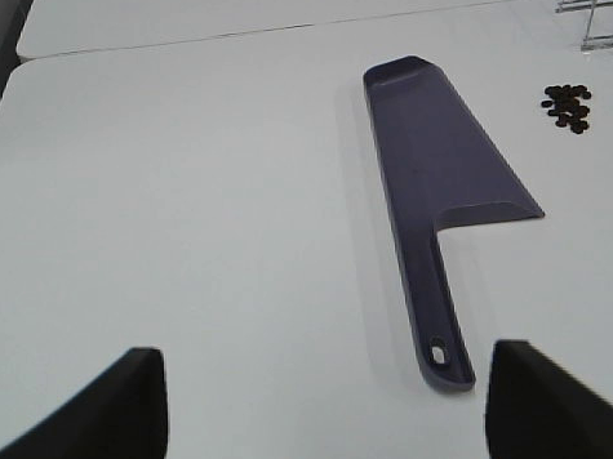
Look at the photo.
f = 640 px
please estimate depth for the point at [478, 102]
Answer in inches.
22.2 inches
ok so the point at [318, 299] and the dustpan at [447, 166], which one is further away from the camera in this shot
the dustpan at [447, 166]
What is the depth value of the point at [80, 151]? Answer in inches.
22.1 inches
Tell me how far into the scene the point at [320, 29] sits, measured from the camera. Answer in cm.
65.7 centimetres
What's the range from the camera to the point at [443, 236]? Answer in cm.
46.9 centimetres
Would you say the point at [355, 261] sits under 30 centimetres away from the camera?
nope
